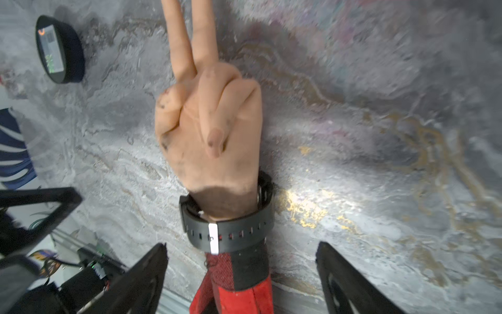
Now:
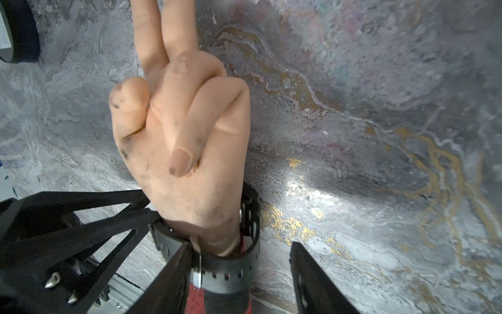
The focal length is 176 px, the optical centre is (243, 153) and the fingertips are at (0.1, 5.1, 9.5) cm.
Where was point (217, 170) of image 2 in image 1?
[239, 151]
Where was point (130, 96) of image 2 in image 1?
[175, 97]
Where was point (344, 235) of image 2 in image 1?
[353, 212]
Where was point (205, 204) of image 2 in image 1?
[230, 179]
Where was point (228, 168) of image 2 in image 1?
[247, 149]
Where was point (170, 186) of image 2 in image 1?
[201, 169]
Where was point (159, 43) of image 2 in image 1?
[190, 60]
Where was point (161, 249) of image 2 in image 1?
[192, 235]
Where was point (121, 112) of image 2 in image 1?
[165, 112]
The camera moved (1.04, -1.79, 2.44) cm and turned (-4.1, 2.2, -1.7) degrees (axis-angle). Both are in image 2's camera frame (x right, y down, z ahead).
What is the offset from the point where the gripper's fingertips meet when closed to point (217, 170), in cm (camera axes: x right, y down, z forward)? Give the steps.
Same point in image 1: (239, 151)
Lens distortion: small
With the camera's turn undone = (239, 151) rotated by (4.1, -2.2, 1.7) degrees = (232, 138)
Shift in y = 138 − 170 = -32 px
Pixels from centre = 138 − 153 = -15 px
Depth = (focal length × move down − pixels from centre × move ahead) / shift = (176 × (-1.79) − (-15) × 2.44) / (-32) = (-315.04 − (-36.6)) / (-32) = -278.44 / (-32) = 8.7 cm
Right of the camera = (x − centre x) × depth / focal length = (217 − 243) × 8.7 / 176 = -1.3 cm
Down from the camera = (y − centre y) × depth / focal length = (170 − 153) × 8.7 / 176 = 0.8 cm
Offset = (right, down, depth) − fingertips = (-1.3, 0.8, 8.7) − (0.1, 5.1, 9.5) = (-1.4, -4.3, -0.8) cm
Between the fingers? no
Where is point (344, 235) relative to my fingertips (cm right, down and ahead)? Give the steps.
Same point in image 1: (353, 212)
Lens distortion: small
With the camera's turn undone = (353, 212) rotated by (4.1, -2.2, 1.7) degrees = (340, 200)
Shift in y = 200 − 235 = -35 px
Pixels from centre = 200 − 153 = 47 px
Depth = (focal length × move down − pixels from centre × move ahead) / shift = (176 × (-1.79) − 47 × 2.44) / (-35) = (-315.04 − 114.68) / (-35) = -429.72 / (-35) = 12.3 cm
Right of the camera ≈ 7.1 cm
Down from the camera ≈ 5.4 cm
Offset = (right, down, depth) − fingertips = (7.1, 5.4, 12.3) − (0.1, 5.1, 9.5) = (7.0, 0.3, 2.8) cm
Between the fingers? no
